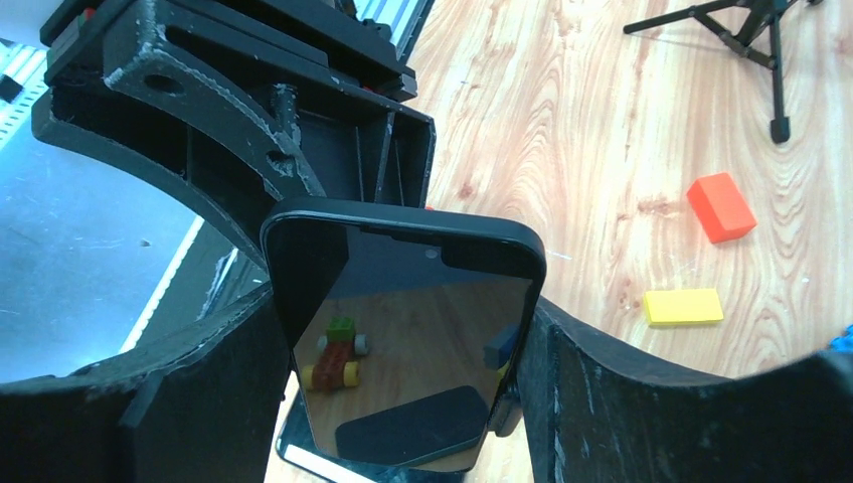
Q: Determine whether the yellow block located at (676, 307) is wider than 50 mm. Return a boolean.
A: False
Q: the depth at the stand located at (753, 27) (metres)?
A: 0.394 m from the camera.
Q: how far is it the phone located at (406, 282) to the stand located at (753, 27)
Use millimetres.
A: I'd say 466 mm.
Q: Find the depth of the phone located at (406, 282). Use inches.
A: I'd estimate 4.4 in.
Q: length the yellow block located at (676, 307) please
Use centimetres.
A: 5.3 cm or so.
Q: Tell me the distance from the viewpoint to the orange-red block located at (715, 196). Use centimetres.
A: Around 34.5 cm.
